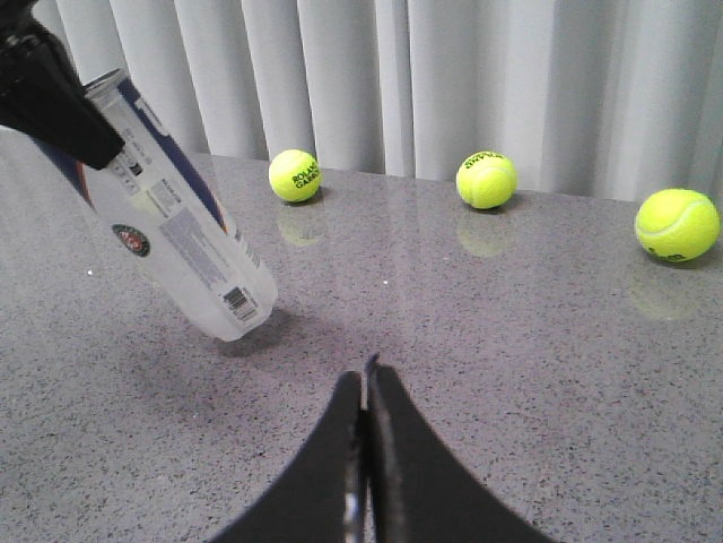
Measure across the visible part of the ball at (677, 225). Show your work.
True size ~ 6.5 cm
Edges: (677, 189), (677, 260)
Apparent size = 260 - 189 = 71 px
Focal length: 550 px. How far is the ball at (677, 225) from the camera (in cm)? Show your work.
Depth = focal length * true size / apparent size = 550 * 6.5 / 71 = 50.4 cm
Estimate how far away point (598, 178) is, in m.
0.70
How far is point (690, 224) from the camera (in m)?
0.50
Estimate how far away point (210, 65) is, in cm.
89.6
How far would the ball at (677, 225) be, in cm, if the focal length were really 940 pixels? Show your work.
Depth = focal length * true size / apparent size = 940 * 6.5 / 71 = 86.1 cm
